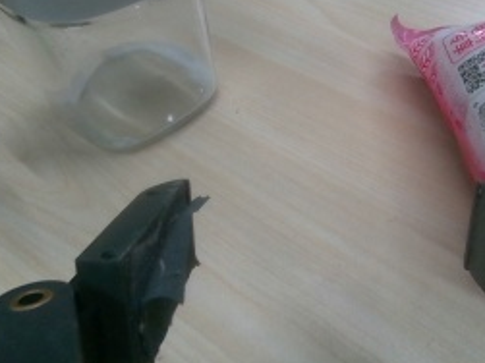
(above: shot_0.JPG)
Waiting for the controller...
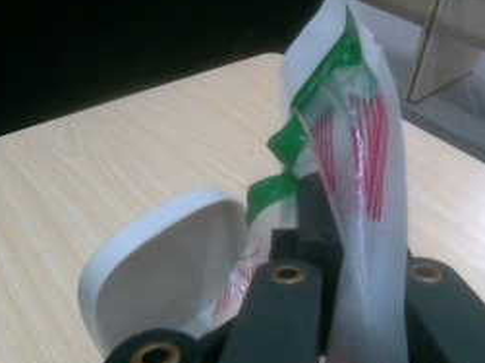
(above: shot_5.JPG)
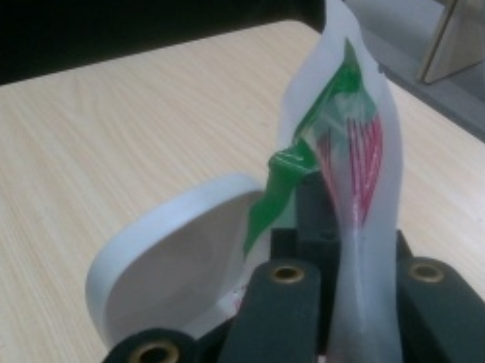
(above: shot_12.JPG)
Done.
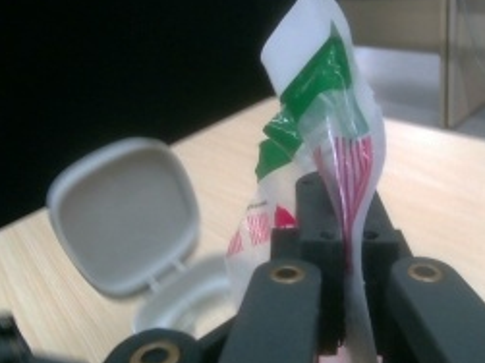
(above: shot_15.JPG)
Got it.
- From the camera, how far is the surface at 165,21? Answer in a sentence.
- The surface at 165,21 appears at a camera distance of 79.1 cm.
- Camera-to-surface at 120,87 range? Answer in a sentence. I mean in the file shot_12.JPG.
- The range from the camera to the surface at 120,87 is 48.1 cm.
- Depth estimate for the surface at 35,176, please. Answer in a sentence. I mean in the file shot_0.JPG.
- Measured from the camera, the surface at 35,176 is 20.6 cm away.
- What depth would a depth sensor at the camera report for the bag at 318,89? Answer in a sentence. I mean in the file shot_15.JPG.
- The z-distance from the camera to the bag at 318,89 is 11.0 cm.
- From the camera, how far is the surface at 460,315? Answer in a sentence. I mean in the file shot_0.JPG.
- The photo places the surface at 460,315 at a depth of 14.3 cm.
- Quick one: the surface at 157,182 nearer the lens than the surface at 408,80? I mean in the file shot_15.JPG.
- Yes
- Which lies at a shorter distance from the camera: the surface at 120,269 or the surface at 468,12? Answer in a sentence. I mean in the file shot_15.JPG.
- Of the surface at 120,269 and the surface at 468,12, the one in front from the camera's view is the surface at 120,269.
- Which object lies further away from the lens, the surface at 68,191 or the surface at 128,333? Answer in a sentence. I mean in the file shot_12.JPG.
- For the surface at 68,191 versus the surface at 128,333, the deeper object is the surface at 68,191.
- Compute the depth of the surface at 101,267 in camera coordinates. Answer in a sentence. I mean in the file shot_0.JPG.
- The z-distance from the camera to the surface at 101,267 is 6.7 cm.
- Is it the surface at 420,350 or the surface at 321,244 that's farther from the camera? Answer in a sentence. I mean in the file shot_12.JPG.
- Checking the surface at 420,350 against the surface at 321,244, the farther from the camera turns out to be the surface at 321,244.
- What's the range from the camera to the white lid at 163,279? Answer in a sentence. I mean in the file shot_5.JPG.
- From the lens, the white lid at 163,279 is about 16.8 cm away.
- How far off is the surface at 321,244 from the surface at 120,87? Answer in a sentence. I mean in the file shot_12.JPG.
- Going straight from the surface at 120,87 to the surface at 321,244 covers 44.3 cm.
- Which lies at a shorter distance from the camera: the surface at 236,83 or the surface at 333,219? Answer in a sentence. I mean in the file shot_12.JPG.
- In the depth comparison of the surface at 236,83 and the surface at 333,219, the closer one is the surface at 333,219.
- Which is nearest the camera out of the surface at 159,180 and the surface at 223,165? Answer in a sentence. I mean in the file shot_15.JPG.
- From the camera's viewpoint, the closer of the surface at 159,180 and the surface at 223,165 is the surface at 159,180.
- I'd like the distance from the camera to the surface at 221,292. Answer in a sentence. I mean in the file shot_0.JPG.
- Measured from the camera, the surface at 221,292 is 16.0 cm away.
